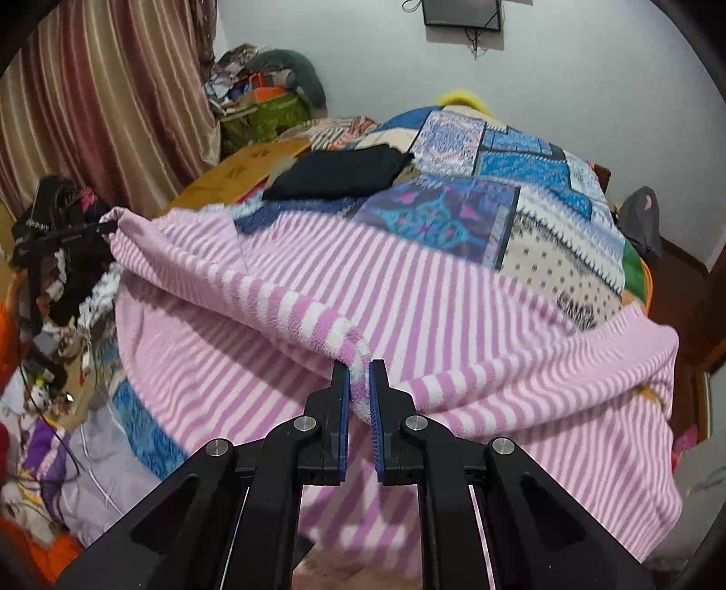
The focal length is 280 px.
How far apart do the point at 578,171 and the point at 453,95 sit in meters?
1.089

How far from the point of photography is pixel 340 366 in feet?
0.377

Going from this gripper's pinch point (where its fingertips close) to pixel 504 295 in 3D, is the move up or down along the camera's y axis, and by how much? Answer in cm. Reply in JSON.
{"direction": "up", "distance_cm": 4.3}

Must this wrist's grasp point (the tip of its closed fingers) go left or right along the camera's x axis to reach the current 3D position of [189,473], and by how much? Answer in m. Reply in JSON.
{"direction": "left", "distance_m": 0.043}

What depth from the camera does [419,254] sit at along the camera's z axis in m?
0.279

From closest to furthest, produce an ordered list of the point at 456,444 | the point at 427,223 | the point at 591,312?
the point at 456,444, the point at 591,312, the point at 427,223

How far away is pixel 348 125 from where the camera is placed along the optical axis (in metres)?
1.006

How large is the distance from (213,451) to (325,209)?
40.9 cm

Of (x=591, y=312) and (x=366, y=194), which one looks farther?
(x=366, y=194)

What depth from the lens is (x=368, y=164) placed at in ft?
1.543

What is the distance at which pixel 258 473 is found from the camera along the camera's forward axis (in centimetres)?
5.7

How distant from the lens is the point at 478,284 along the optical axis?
250 millimetres

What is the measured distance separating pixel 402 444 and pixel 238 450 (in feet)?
0.155

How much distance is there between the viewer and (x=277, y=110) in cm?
133.9

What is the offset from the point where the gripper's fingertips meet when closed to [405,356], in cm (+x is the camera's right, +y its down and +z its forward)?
(3.7, 0.3, 7.1)

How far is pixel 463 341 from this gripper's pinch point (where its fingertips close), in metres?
0.116

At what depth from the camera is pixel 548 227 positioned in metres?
0.298

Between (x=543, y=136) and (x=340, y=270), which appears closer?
(x=340, y=270)

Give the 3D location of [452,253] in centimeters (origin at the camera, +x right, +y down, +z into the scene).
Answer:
(11.5, -5.7, 30.9)

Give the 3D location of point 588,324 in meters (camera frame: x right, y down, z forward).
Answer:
(0.267, 0.026, 0.236)

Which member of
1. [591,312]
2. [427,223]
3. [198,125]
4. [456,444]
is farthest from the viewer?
[198,125]

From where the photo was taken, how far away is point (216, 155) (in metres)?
1.478

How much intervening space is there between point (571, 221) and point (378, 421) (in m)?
0.431

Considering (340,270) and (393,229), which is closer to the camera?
(340,270)

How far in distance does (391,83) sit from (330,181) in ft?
4.372

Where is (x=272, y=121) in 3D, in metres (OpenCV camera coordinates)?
(-0.474, -1.061, 1.355)

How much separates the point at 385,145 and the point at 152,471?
0.660 metres
